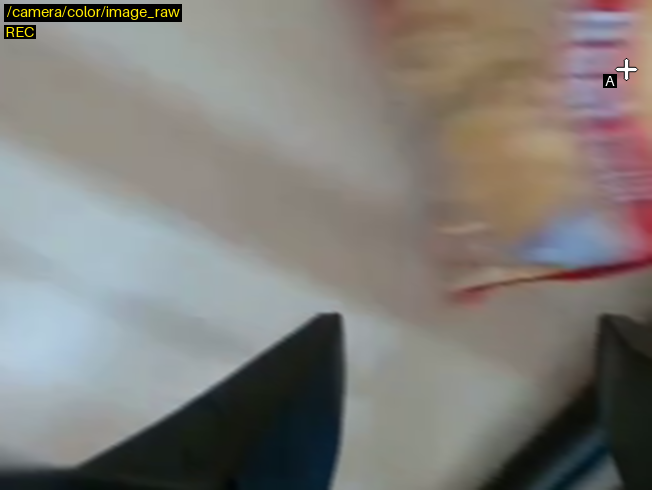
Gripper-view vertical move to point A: up
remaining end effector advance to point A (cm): 5.3
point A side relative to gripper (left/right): right
